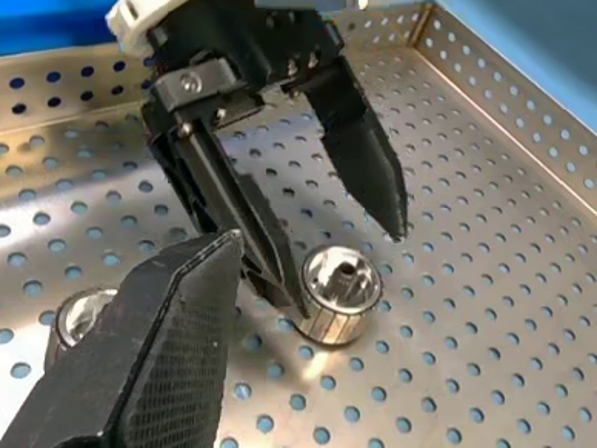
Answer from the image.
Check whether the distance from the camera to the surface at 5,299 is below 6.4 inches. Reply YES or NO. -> NO.
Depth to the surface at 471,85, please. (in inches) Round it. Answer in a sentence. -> The camera sees the surface at 471,85 at a depth of 16 inches.
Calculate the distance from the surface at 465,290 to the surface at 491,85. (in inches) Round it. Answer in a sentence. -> From the surface at 465,290 to the surface at 491,85 it is 6 inches.
